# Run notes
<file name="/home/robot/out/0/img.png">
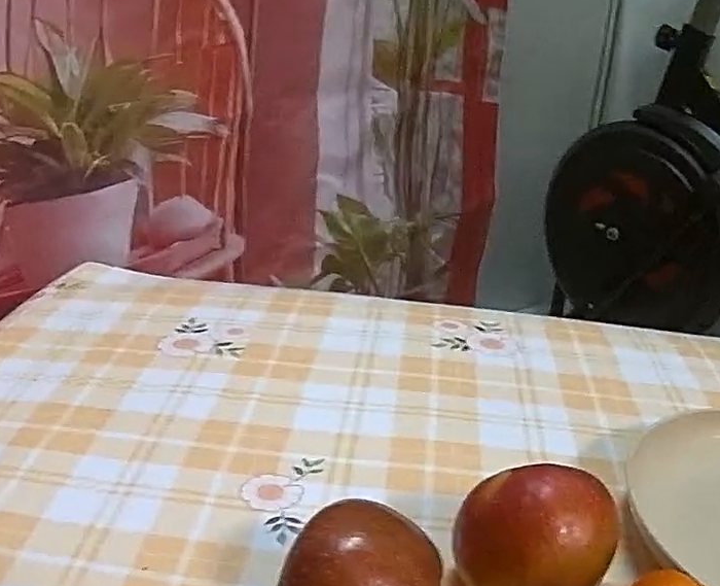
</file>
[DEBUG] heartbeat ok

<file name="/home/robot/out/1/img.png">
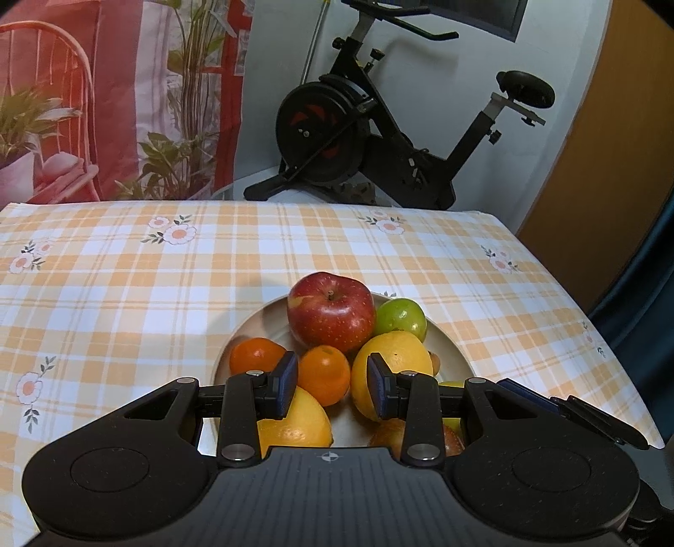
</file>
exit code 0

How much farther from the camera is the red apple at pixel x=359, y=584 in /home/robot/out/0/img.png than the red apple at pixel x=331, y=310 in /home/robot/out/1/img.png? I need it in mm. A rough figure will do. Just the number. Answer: 32
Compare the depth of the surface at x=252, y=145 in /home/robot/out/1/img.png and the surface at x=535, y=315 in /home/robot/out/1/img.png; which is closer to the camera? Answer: surface at x=535, y=315 in /home/robot/out/1/img.png
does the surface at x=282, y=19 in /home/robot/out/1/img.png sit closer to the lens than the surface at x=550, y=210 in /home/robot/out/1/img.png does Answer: No
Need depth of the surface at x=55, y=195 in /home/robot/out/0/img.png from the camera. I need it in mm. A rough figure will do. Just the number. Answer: 652
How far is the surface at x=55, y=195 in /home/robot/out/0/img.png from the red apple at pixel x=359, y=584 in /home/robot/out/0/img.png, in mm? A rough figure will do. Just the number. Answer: 531
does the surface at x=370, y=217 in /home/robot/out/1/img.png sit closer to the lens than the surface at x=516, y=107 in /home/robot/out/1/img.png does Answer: Yes
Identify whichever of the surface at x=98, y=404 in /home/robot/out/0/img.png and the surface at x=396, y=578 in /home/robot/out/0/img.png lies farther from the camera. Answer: surface at x=98, y=404 in /home/robot/out/0/img.png
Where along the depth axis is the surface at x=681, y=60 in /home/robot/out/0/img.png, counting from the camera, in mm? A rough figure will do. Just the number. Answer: 1340
